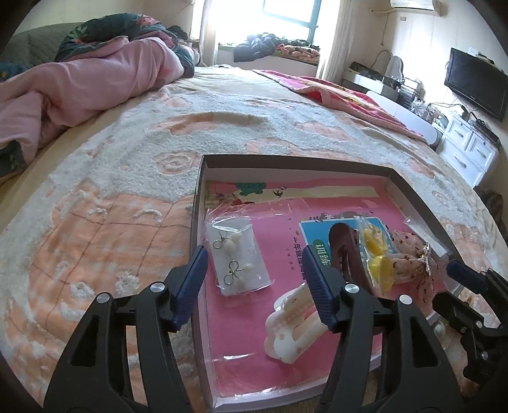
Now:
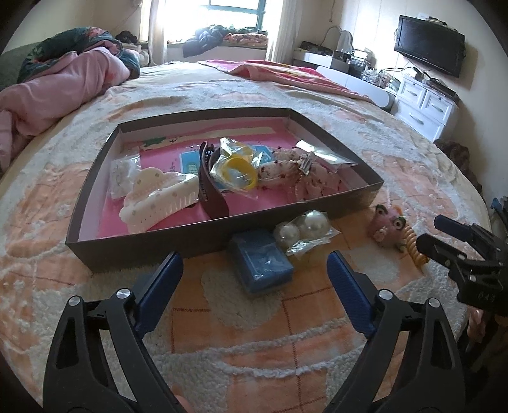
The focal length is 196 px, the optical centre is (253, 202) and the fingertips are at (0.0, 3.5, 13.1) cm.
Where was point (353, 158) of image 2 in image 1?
[448, 245]
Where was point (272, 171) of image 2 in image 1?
[402, 267]
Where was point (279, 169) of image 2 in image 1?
[408, 266]
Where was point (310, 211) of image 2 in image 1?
[436, 323]
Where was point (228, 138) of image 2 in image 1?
[360, 217]
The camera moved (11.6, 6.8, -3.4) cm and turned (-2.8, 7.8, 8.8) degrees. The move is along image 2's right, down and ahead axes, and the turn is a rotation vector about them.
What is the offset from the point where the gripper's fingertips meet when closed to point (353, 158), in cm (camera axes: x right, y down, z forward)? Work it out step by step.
Match in image 1: (448, 245)
Lens distortion: too large to triangulate
Depth by eye ≈ 22.4 cm
Right of the camera ≈ 12.9 cm
Down from the camera ≈ -5.6 cm
From the fingertips = (right, down, depth) - fingertips = (12.9, -5.6, 22.4) - (0.0, 3.5, 13.1) = (12.9, -9.1, 9.3) cm
Between the fingers? no
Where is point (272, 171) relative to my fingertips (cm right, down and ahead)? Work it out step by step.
Match in image 1: (402, 267)
Lens distortion: too large to triangulate
Depth by eye ≈ 20.1 cm
Right of the camera = (x - centre x) × depth / focal length = (272 - 253) × 20.1 / 196 = 1.9 cm
Down from the camera = (y - centre y) × depth / focal length = (171 - 202) × 20.1 / 196 = -3.2 cm
From the fingertips = (right, down, depth) - fingertips = (1.9, -3.2, 20.1) - (0.0, 3.5, 13.1) = (1.9, -6.7, 7.0) cm
Between the fingers? no
